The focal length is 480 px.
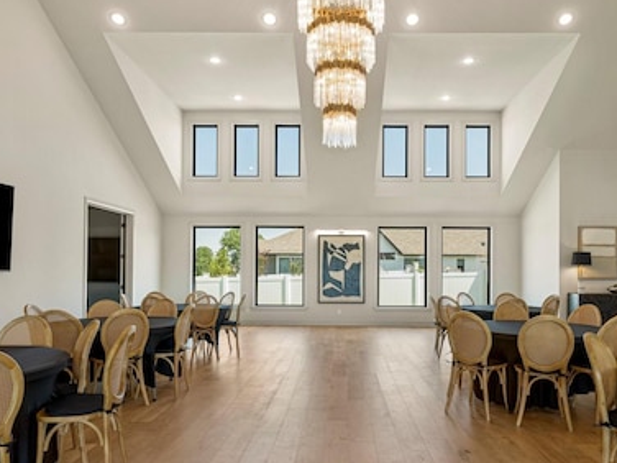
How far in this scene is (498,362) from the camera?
4.50 metres

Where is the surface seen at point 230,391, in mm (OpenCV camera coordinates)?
(-829, 1742, 5157)

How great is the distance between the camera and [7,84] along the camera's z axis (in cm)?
580

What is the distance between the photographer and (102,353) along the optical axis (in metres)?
4.81

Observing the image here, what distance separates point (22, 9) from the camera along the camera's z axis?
6.13 metres

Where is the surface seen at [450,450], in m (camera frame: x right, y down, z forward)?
(1.06, 1.63, 3.40)

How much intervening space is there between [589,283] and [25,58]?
953 centimetres

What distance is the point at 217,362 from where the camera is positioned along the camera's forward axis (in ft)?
22.2

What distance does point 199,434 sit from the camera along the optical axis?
3.86m

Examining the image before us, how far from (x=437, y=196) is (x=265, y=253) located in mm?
4094

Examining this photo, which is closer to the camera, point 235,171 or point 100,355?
point 100,355

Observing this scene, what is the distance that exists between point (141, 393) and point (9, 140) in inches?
129

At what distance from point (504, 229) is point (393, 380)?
631 cm

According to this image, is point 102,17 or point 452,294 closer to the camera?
point 102,17

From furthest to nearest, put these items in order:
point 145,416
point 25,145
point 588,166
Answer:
point 588,166
point 25,145
point 145,416

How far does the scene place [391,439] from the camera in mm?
3653

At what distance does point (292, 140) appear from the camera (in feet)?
35.1

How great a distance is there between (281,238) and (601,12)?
7.35 meters

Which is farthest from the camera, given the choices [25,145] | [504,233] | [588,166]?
[504,233]

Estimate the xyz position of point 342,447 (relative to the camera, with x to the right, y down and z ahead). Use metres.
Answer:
(0.26, 1.63, 3.51)

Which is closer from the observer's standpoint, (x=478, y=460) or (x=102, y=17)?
(x=478, y=460)

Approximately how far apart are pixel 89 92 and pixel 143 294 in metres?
4.08

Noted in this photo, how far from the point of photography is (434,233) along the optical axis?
1076 cm
